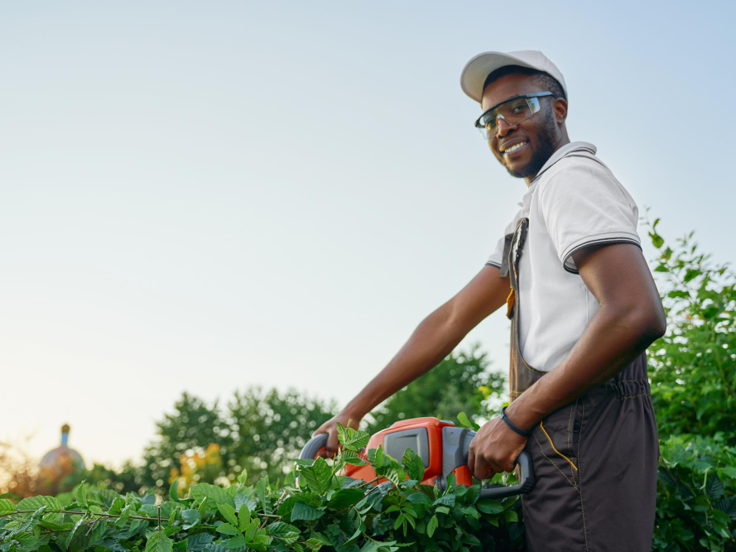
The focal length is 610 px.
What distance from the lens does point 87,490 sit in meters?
1.99

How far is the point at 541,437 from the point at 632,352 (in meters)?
0.38

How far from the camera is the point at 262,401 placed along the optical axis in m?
43.1

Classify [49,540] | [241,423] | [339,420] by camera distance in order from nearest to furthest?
[49,540] → [339,420] → [241,423]

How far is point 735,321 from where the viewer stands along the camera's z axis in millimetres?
3939

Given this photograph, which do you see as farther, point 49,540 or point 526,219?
point 526,219

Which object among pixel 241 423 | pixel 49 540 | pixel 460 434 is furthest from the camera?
pixel 241 423

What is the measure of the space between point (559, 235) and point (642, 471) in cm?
73

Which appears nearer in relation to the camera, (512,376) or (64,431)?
(512,376)

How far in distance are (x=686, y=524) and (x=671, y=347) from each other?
5.20 feet

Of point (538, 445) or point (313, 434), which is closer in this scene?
point (538, 445)

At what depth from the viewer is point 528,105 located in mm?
2396

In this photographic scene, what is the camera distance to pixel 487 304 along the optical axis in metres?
2.74

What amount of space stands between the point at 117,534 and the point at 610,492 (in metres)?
1.37

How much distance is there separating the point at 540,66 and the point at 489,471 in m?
1.56

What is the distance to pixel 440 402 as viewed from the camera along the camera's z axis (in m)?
36.7

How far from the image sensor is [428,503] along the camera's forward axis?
5.90 feet

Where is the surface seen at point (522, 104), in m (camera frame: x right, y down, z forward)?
(0.61, -0.68, 2.40)

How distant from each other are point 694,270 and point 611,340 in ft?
7.89

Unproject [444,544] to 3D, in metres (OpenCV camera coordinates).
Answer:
(0.24, 0.82, 1.85)

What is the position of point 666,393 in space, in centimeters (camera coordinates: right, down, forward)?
(182, 72, 370)

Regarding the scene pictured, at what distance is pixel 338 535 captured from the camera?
66.5 inches

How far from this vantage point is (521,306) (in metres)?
2.08
